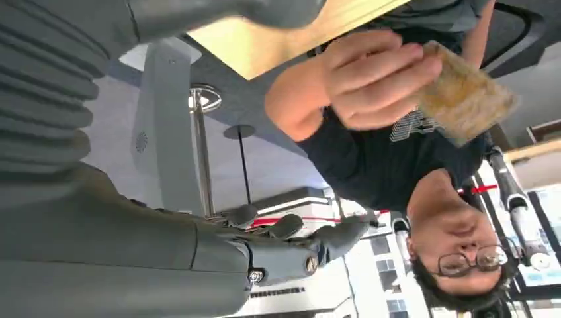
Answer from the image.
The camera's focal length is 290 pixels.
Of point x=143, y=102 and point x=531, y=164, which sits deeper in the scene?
Point x=531, y=164
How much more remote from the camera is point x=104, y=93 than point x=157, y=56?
Approx. 0.46 meters
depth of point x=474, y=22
Approx. 0.69 meters
